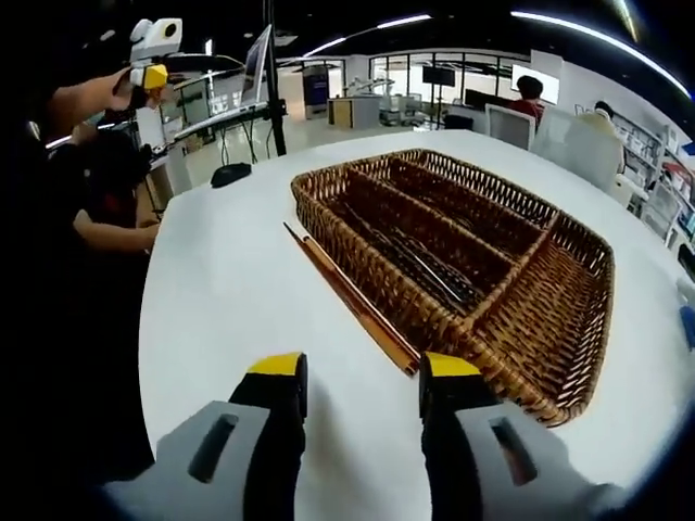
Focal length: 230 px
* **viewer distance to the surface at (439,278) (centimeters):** 19.8
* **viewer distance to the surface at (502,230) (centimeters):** 23.2
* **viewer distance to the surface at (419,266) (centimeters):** 21.0
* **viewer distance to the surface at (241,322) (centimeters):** 16.5
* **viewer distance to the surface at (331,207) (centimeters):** 30.1
